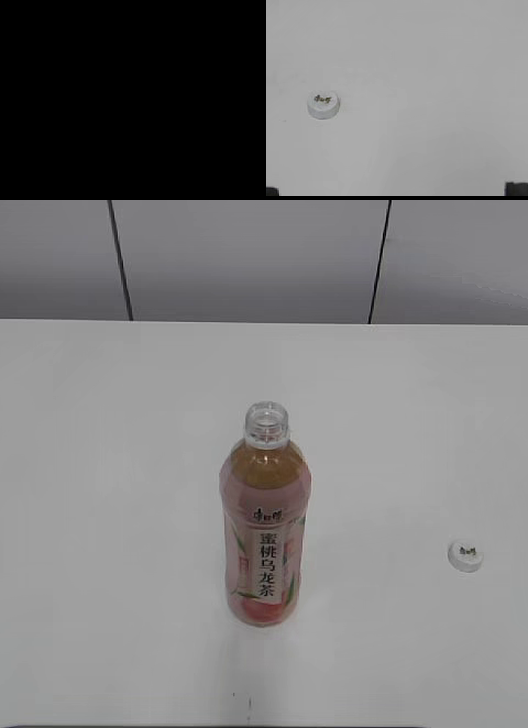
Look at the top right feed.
How far is point [470, 170] from me, looking through this camera? Round it. Tell me briefly.
In camera coordinates, point [470, 170] has a depth of 39 centimetres.
How far is point [278, 83] from me, looking through this camera? Round it. Tell me briefly.
In camera coordinates, point [278, 83] has a depth of 44 centimetres.
How far is point [438, 117] from me, looking through this camera? Round it. Tell me briefly.
In camera coordinates, point [438, 117] has a depth of 42 centimetres.
How far is point [268, 172] from me, looking through this camera? Round it. Tell me briefly.
In camera coordinates, point [268, 172] has a depth of 38 centimetres.
How far is point [518, 140] from me, looking through this camera? Round it. Tell me briefly.
In camera coordinates, point [518, 140] has a depth of 41 centimetres.
